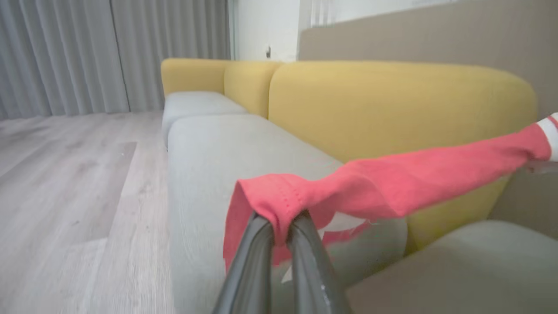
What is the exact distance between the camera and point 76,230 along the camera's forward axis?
0.853m

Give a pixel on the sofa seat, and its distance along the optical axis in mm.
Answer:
[217, 148], 778 mm

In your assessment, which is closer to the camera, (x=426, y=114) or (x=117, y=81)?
(x=426, y=114)

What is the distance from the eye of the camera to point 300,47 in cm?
152.8

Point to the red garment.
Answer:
(392,183)

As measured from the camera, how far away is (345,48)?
1.146 m

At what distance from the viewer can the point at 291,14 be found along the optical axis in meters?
1.552

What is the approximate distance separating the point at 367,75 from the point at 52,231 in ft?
4.521

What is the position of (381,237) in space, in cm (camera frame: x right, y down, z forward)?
(23.3, 16.1, 48.1)

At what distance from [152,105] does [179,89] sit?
100.1 centimetres

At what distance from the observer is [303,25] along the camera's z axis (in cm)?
148.5

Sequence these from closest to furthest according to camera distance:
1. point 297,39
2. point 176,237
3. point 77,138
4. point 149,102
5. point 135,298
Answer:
point 176,237 < point 135,298 < point 297,39 < point 77,138 < point 149,102

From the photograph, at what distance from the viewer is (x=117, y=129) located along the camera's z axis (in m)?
2.097

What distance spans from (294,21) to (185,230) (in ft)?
5.403

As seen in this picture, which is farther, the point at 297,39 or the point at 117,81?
the point at 117,81

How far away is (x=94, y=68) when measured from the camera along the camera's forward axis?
2515 millimetres

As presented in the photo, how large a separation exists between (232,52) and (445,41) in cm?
285.2

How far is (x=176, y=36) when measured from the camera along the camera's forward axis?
109.07 inches

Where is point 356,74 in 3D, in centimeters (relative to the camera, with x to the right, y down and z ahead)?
(27.9, -33.0, 75.6)
